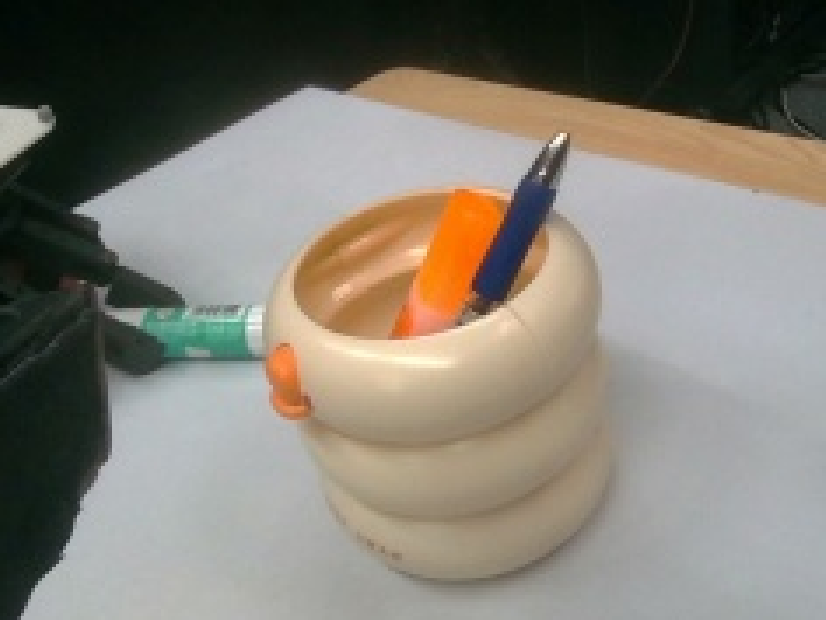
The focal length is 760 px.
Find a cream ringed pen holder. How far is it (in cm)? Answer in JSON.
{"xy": [453, 418], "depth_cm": 19.8}
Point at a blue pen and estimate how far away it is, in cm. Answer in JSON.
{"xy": [537, 194], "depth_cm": 22.0}
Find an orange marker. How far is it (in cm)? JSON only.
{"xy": [474, 211], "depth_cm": 24.2}
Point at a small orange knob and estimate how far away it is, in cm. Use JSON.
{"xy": [288, 401], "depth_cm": 21.3}
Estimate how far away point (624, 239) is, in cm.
38.2
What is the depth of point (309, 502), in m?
0.29
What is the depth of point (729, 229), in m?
0.37
